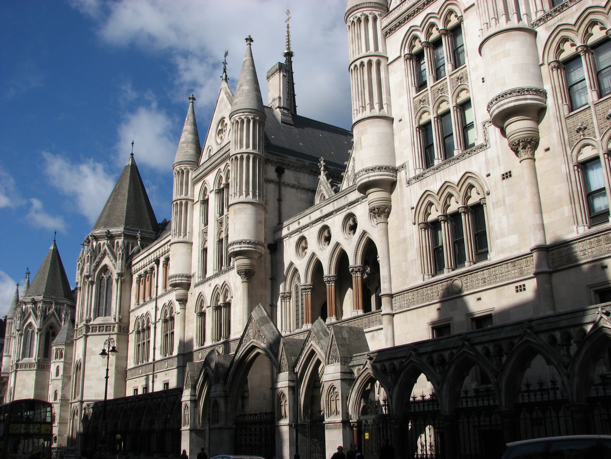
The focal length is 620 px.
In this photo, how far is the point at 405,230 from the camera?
23.0 metres

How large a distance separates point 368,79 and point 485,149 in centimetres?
683

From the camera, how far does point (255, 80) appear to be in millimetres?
34812

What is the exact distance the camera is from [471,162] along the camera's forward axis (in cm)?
2073

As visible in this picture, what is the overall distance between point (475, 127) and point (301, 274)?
486 inches

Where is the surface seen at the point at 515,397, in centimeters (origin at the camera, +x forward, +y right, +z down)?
(1421, 484, 387)

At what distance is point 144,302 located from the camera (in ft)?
153

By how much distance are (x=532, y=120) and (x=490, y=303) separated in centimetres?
568

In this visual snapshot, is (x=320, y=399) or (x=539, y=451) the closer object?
(x=539, y=451)

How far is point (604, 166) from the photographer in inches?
657

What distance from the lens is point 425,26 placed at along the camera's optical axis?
23.7m

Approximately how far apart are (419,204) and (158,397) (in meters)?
17.5

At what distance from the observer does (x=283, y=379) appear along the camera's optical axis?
22.5 metres

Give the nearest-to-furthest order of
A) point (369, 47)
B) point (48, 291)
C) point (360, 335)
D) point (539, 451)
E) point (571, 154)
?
point (539, 451) → point (571, 154) → point (360, 335) → point (369, 47) → point (48, 291)

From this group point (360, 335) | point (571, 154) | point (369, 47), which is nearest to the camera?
point (571, 154)

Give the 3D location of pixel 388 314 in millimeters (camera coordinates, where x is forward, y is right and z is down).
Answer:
(22531, 3028, 3084)

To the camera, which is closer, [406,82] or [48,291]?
[406,82]

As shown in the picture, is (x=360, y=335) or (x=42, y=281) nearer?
(x=360, y=335)

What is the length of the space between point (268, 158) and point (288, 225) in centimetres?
482

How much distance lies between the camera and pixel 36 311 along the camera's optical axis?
222 feet

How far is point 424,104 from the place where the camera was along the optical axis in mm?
23281

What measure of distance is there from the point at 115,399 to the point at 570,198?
29296mm

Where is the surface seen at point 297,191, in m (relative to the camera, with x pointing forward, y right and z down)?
(35.50, -0.45, -2.19)
